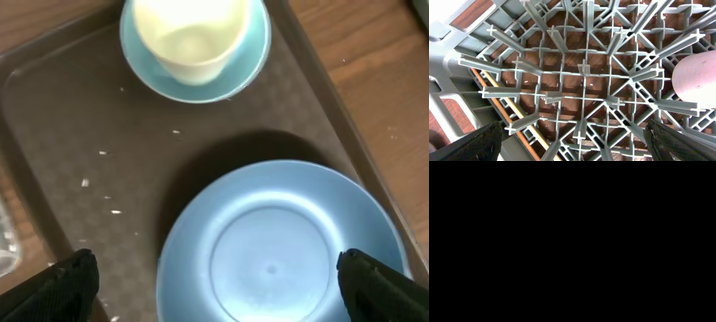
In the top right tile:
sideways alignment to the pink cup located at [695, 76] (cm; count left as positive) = -14.5
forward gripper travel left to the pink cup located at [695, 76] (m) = 0.084
